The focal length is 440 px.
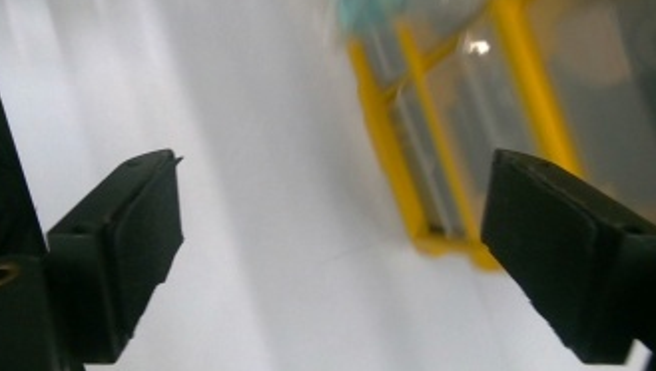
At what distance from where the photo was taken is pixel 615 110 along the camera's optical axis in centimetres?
16.6

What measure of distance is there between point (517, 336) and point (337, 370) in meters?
0.171

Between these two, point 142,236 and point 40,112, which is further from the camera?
point 40,112

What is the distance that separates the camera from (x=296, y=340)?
0.385 metres

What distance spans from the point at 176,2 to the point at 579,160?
0.342m

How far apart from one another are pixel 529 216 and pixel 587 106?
0.375ft

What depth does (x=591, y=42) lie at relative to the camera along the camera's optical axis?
165 mm

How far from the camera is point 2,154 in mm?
398

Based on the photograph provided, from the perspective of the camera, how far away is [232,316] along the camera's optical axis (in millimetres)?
376

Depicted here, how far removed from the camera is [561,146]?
19.2cm

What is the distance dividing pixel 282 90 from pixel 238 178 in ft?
0.292

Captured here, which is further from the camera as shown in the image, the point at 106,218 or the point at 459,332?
the point at 459,332

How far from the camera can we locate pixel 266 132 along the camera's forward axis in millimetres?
386

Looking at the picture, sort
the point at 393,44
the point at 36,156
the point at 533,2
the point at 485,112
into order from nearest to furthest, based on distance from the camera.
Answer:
the point at 533,2
the point at 485,112
the point at 393,44
the point at 36,156

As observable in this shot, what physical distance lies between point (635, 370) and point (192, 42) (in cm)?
51.7

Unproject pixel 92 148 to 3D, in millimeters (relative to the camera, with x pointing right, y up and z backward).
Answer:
(-202, 32, -357)

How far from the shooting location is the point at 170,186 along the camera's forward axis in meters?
0.091

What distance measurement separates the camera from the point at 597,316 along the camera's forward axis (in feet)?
0.244

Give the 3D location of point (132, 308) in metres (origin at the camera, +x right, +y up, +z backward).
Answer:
(-0.034, -0.021, -0.074)

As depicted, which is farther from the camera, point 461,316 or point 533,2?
point 461,316

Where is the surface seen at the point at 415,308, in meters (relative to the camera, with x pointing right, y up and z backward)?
(0.079, -0.111, -0.405)

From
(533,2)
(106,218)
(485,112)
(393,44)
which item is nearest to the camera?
(106,218)

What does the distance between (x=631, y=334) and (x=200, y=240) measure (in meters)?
0.339
